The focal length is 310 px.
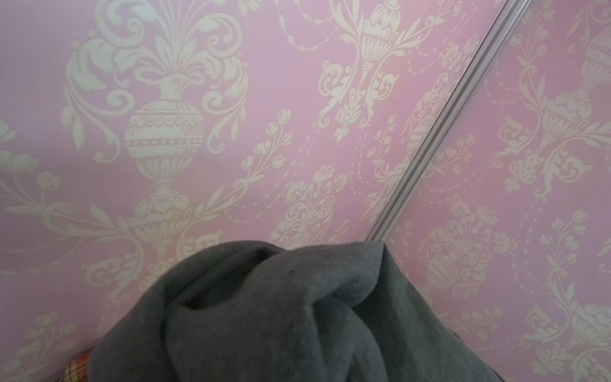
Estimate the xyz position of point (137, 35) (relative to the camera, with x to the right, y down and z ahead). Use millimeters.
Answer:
(-147, -130, 297)

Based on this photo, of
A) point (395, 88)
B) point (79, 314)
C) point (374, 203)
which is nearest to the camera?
point (79, 314)

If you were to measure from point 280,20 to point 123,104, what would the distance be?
7.24 inches

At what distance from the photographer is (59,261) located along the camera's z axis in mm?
392

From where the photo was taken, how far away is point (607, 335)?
53.2 centimetres

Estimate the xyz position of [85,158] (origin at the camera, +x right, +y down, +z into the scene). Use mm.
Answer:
(-218, -30, 338)

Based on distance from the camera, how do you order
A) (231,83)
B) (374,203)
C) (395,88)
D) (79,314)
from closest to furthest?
(231,83) < (79,314) < (395,88) < (374,203)

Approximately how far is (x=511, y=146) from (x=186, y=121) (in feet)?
2.083

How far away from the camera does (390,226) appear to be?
0.890 meters

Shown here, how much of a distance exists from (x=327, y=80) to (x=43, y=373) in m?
0.574

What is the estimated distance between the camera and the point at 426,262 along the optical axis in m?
0.822

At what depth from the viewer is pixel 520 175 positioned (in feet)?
2.029

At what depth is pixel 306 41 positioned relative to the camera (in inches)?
15.50

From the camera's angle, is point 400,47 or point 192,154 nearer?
point 192,154

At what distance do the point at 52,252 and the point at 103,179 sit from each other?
10.4 centimetres

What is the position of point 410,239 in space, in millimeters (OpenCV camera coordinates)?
(302, 129, 852)

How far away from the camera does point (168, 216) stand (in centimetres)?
44.2

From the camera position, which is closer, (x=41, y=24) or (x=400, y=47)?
(x=41, y=24)

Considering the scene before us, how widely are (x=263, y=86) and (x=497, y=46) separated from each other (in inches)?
20.77

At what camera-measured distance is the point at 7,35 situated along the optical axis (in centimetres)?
25.4

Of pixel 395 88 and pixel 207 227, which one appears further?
pixel 395 88

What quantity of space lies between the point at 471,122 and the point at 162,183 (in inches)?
25.40

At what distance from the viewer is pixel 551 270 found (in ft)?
1.946
